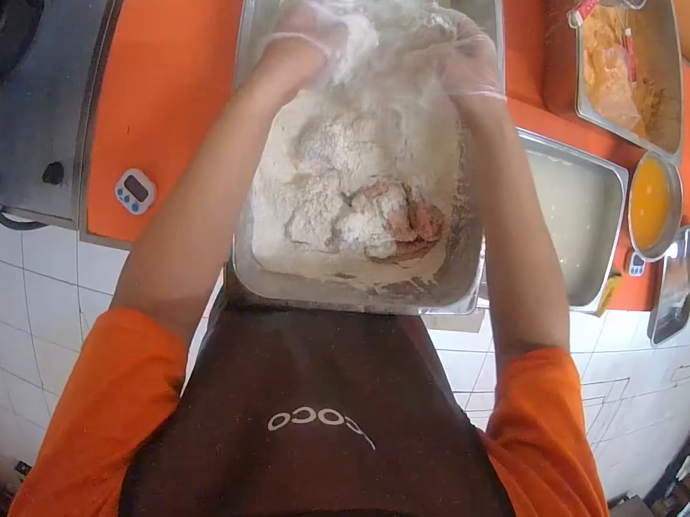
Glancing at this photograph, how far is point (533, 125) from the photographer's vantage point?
572 millimetres

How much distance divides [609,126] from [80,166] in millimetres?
868

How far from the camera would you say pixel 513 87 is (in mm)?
565

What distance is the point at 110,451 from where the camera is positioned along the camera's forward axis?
0.569 ft

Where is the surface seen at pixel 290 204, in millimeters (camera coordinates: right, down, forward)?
(-73, -72, 478)

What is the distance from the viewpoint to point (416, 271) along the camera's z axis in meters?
0.541

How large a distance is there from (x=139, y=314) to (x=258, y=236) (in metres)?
0.248

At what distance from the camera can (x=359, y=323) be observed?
424 mm

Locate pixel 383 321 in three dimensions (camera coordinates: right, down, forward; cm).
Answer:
(4.7, 7.6, 43.7)

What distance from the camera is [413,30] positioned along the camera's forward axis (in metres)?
0.334

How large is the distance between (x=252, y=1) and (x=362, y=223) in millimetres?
321

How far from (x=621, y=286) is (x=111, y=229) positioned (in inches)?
41.36

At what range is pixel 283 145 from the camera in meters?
0.492

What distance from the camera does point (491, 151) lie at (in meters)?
0.327

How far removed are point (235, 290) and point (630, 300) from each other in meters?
0.884

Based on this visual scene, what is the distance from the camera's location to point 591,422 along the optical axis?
2.168 meters

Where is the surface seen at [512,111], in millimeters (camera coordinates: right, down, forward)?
(315, -263, 580)
